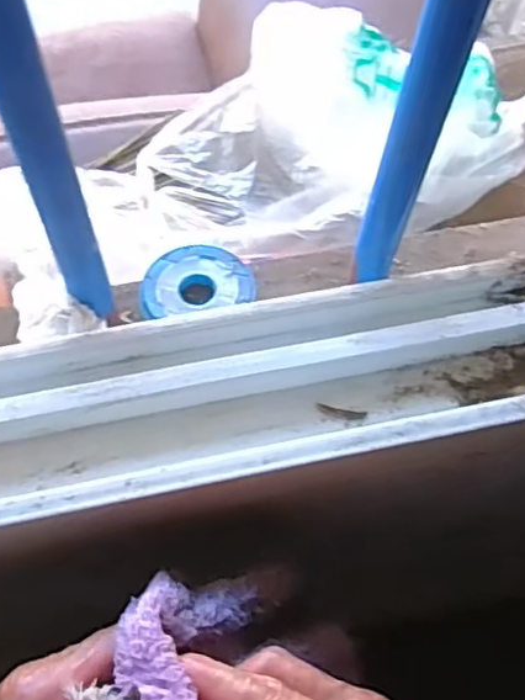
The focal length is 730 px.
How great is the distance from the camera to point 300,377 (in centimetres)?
33.4

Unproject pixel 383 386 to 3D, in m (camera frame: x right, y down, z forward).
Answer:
(0.057, 0.018, 0.346)

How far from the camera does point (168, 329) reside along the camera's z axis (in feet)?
1.095

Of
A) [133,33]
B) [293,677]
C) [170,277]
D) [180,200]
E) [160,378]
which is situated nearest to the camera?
[293,677]

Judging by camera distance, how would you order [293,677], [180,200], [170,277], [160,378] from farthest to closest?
[180,200] > [170,277] > [160,378] > [293,677]

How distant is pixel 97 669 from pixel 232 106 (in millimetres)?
406

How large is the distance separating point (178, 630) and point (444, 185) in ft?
1.217

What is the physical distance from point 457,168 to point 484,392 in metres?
0.235

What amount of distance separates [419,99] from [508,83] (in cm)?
45.7

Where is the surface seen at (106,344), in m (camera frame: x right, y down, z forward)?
(-0.071, -0.002, 0.330)

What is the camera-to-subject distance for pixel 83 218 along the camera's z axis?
307 millimetres

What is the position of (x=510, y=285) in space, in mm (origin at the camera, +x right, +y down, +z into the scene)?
(122, -31, 365)

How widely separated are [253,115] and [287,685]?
40.0 cm

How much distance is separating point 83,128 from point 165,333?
1.176 ft

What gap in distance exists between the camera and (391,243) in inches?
13.92

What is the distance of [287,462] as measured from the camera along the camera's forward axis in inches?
11.91

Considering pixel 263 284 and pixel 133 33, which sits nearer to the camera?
pixel 263 284

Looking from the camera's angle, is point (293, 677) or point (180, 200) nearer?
point (293, 677)

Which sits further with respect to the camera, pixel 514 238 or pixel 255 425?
pixel 514 238

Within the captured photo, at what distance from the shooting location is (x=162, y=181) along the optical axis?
57.5 cm

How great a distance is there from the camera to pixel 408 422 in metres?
0.314

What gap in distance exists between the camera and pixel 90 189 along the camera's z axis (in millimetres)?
522

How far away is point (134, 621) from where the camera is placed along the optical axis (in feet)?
0.875
